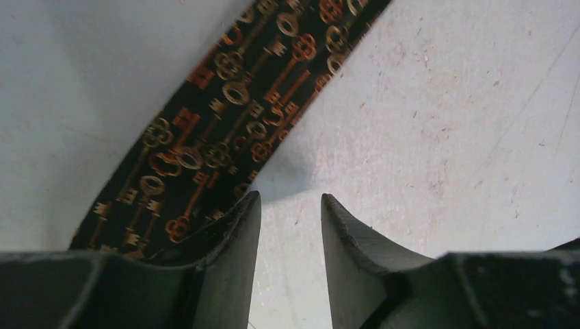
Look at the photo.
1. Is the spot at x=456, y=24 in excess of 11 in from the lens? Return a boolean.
false
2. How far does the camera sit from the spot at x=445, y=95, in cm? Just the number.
17.0
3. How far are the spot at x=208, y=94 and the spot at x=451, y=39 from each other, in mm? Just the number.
133
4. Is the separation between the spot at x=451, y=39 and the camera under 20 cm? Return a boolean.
true
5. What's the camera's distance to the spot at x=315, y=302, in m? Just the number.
0.194
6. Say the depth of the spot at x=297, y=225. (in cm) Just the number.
16.7
